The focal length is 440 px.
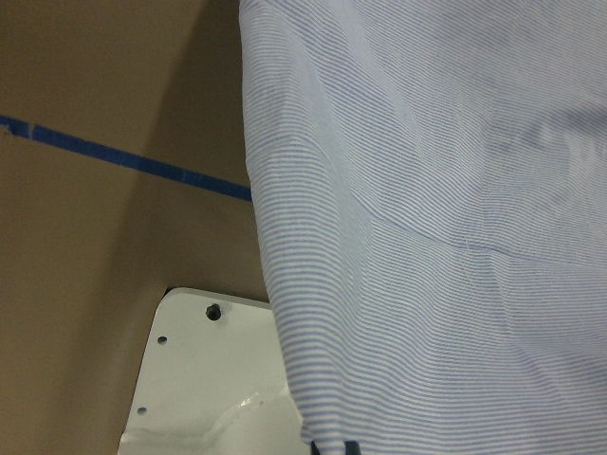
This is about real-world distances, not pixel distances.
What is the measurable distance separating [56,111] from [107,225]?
8.0 centimetres

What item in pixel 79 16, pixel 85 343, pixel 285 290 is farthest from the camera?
pixel 85 343

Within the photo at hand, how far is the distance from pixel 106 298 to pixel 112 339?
0.03 metres

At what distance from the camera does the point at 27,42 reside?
10.77 inches

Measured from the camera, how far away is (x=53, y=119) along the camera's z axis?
0.28 meters

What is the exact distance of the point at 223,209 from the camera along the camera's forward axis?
32.0 cm

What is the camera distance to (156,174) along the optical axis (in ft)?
1.00

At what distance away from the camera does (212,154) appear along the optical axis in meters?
0.31

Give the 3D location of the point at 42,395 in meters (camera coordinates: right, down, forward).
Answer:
(-0.188, 0.119, 0.316)

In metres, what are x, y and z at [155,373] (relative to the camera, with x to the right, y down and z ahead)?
(-0.110, 0.105, 0.325)

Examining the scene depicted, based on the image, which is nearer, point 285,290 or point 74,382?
point 285,290

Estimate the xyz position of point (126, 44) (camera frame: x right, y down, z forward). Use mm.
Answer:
(-116, -122, 288)

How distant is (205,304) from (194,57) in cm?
17.4

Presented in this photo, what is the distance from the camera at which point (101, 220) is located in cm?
30.2

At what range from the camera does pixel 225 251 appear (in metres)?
0.33

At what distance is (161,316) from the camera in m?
0.32

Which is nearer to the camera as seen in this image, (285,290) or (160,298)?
(285,290)

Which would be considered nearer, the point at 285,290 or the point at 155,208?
the point at 285,290

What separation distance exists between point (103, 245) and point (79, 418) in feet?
0.44

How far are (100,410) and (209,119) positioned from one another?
0.23 meters

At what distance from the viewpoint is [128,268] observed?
1.025 ft

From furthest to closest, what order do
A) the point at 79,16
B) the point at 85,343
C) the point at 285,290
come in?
the point at 85,343
the point at 79,16
the point at 285,290

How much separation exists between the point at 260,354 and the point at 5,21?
279 millimetres
